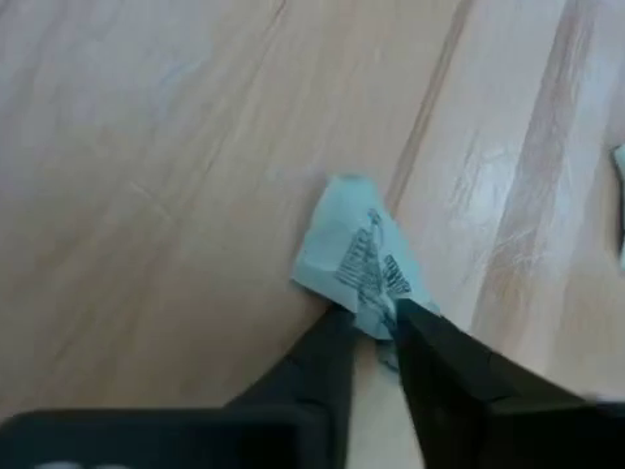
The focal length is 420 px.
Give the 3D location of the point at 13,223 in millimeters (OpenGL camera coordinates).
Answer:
(-48, 2, -68)

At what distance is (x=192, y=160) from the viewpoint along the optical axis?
0.254 ft

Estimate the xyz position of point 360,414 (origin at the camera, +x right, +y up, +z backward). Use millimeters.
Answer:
(11, -41, -95)

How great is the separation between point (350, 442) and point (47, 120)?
8.8cm

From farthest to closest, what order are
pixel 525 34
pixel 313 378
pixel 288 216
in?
pixel 525 34 → pixel 288 216 → pixel 313 378

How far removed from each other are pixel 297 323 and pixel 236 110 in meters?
0.04

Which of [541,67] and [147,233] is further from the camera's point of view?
[541,67]

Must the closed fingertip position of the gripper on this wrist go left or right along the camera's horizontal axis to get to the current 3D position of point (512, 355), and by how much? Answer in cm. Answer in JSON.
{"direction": "right", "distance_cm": 4.4}

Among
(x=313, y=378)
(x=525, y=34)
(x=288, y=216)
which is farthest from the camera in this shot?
(x=525, y=34)

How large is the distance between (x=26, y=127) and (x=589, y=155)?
15.4 centimetres

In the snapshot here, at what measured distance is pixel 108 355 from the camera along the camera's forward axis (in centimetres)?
7.5

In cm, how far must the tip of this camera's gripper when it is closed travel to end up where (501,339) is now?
4.2

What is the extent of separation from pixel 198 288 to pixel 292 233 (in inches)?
0.84

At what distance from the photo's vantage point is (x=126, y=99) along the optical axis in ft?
0.25

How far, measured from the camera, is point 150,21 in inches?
3.04

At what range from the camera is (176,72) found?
0.251ft

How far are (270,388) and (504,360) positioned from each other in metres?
0.04

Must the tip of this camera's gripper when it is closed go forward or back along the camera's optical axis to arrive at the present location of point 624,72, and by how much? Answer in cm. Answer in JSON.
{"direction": "forward", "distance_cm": 3.8}

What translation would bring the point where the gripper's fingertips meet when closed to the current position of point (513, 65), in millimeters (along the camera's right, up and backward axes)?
(43, 68, -9)

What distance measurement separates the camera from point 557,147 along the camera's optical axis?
0.13 metres

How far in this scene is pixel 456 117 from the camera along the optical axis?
0.11 m

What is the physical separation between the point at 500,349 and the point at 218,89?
10.0 centimetres

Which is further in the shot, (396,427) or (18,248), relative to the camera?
(396,427)

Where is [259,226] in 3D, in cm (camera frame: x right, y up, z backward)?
(-1.0, 0.2, -8.3)

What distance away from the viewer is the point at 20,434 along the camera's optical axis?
0.118 ft

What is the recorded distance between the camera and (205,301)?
0.257 ft
